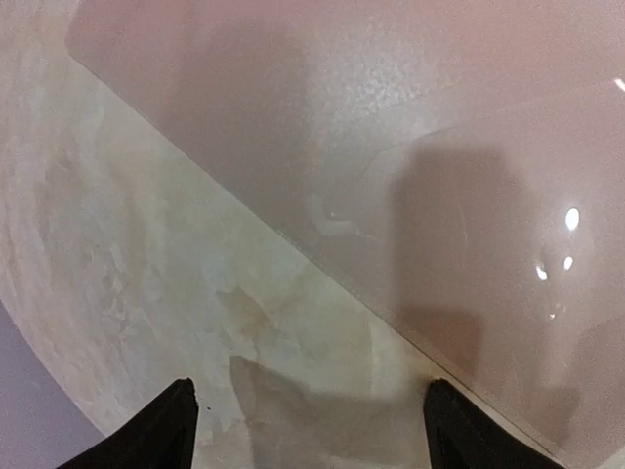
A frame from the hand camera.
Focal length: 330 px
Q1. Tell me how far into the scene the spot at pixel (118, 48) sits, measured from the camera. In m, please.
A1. 0.107

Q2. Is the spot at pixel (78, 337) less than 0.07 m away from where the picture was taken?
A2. no

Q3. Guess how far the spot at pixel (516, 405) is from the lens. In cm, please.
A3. 8.5

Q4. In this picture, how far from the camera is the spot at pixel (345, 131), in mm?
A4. 88

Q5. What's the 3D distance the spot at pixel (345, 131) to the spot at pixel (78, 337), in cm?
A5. 18.1

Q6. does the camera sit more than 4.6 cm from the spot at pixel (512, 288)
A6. yes

